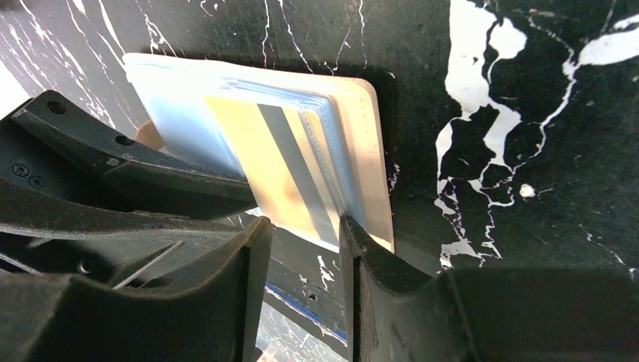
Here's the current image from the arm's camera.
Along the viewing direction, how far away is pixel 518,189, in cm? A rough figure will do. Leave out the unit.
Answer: 9
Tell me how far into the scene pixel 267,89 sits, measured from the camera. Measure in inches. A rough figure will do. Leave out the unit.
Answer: 5
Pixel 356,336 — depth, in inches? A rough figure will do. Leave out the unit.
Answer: 4
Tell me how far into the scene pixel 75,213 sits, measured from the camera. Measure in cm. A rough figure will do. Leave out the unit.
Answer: 14
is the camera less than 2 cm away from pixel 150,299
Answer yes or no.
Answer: No
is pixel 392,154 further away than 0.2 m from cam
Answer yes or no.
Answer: No
